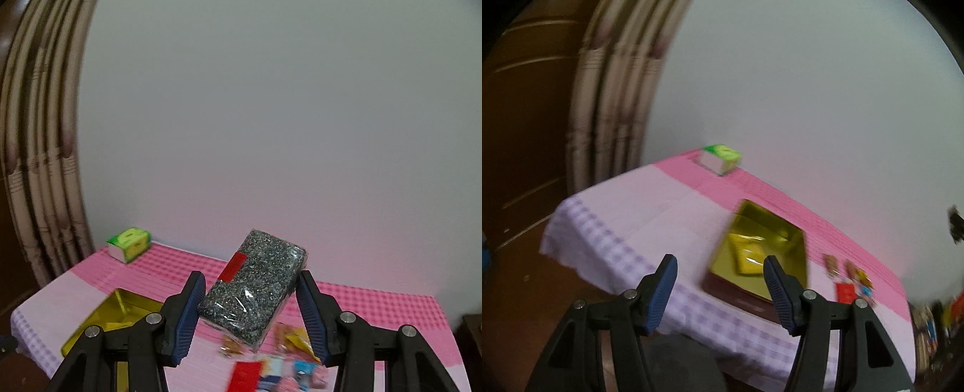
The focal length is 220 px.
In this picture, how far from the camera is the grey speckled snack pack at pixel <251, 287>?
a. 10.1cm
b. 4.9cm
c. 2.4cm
a. 10.1cm
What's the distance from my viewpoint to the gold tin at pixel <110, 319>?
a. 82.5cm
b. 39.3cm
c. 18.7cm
b. 39.3cm
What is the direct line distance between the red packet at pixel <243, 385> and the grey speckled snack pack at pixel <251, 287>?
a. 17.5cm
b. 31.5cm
b. 31.5cm
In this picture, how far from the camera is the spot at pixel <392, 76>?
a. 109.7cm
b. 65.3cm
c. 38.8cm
c. 38.8cm
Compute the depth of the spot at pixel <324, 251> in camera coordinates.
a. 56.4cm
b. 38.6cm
a. 56.4cm
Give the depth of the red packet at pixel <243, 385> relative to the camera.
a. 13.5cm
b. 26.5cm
b. 26.5cm
